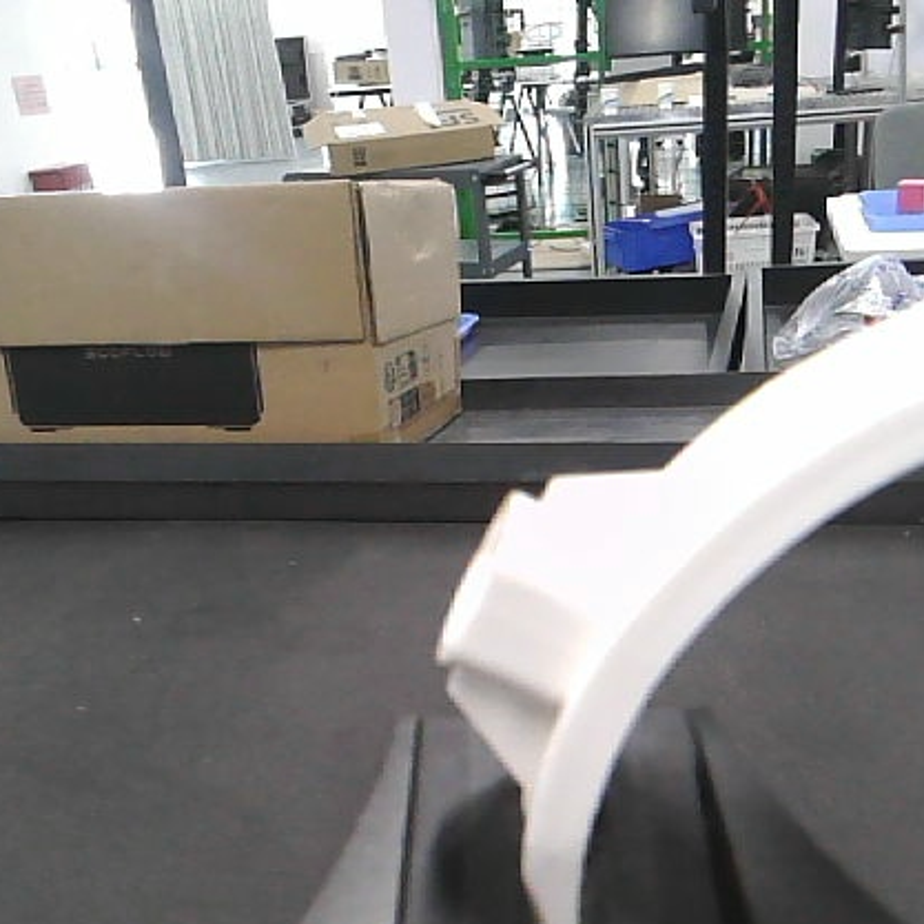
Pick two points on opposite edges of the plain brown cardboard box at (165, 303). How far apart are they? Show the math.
Physical size ≈ 21.6 cm
Opposite edges: (162, 193), (169, 439)
Size in pixels = √((169 - 162)² + (439 - 193)²) = 246 px
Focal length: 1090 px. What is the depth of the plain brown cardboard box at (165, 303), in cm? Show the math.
Depth = focal length · physical size / size in pixels = 1090 · 21.6 / 246 = 95.7 cm
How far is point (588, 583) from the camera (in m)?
0.09
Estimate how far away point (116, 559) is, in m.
0.94
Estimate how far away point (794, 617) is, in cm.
77.1
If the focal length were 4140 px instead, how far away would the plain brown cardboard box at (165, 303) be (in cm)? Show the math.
Depth = focal length · physical size / size in pixels = 4140 · 21.6 / 246 = 363.5 cm
